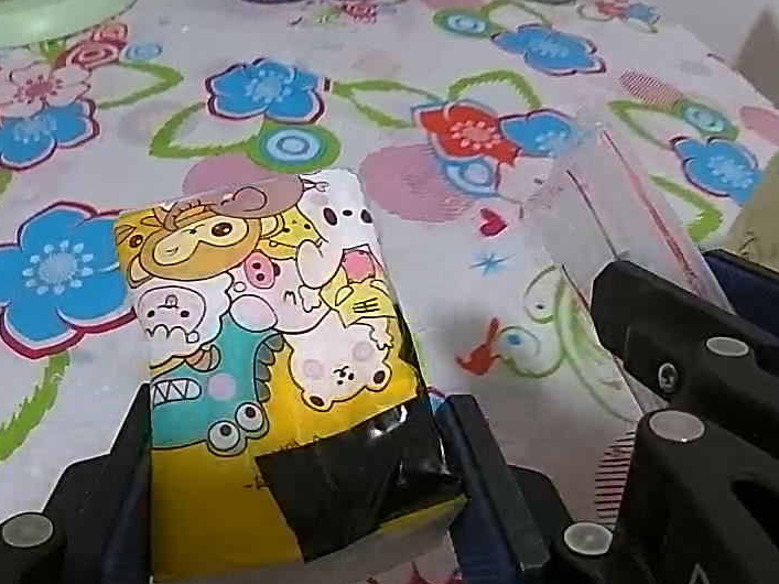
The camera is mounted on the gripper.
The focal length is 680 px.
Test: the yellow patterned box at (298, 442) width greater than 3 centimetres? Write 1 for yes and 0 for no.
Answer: 1
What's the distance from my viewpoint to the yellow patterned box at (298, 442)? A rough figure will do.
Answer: Depth: 10 centimetres.
